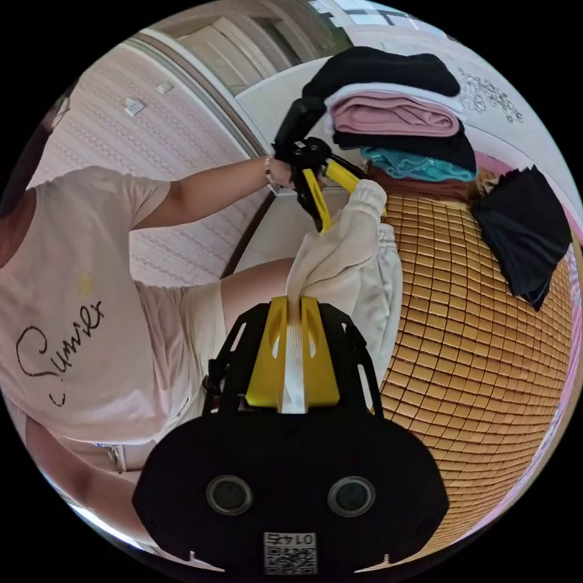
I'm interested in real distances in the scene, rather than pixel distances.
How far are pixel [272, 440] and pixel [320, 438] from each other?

0.015 m.

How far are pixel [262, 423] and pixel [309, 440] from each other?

0.016 m.

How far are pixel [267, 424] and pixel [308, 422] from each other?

0.013 m.

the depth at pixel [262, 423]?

0.046 m.

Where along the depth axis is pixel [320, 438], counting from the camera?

0.041 m.

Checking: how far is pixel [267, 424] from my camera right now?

0.046 m.

